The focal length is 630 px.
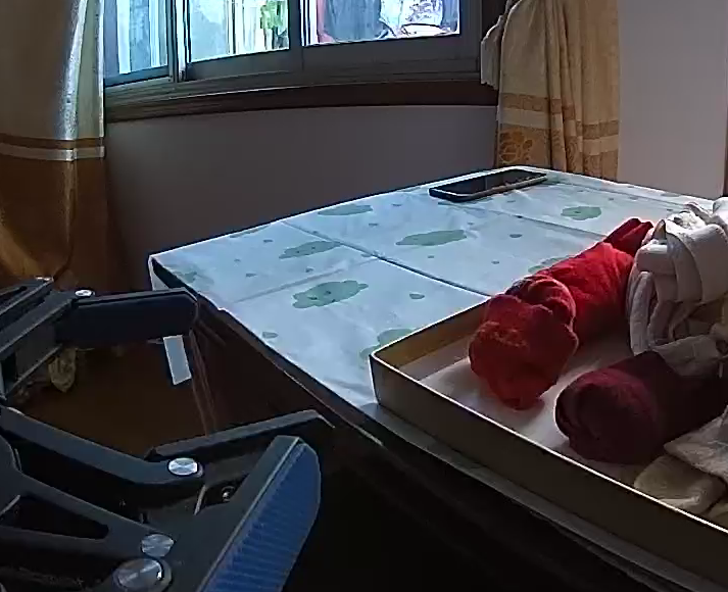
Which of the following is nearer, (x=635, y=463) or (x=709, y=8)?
(x=635, y=463)

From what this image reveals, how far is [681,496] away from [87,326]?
246mm

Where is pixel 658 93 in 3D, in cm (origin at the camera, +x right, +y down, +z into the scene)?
(63.6, -45.6, 123.3)

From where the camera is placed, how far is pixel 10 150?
181.1 centimetres

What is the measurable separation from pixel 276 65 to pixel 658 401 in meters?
1.727

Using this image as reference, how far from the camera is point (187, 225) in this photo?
2.084 metres

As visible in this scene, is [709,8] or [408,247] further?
[709,8]

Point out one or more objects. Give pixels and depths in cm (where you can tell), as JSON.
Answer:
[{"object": "bright red roll", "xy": [539, 324], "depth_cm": 34.1}, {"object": "shallow beige drawer tray", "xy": [549, 472], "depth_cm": 26.3}, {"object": "dark red roll", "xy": [621, 405], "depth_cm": 27.8}, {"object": "black phone", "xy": [488, 183]}]

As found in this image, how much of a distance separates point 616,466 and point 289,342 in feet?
0.794

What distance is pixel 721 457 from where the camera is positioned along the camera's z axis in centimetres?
23.9

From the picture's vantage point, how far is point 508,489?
0.923ft

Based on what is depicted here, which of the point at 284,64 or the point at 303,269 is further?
the point at 284,64

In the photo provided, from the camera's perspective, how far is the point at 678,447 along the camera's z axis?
26.0 centimetres

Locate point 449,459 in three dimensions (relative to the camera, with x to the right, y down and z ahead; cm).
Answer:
(4.1, 8.3, 31.0)

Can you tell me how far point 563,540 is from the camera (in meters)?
0.257

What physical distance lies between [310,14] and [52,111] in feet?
2.975

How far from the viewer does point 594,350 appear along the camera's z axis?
0.377 metres

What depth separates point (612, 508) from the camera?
0.238m
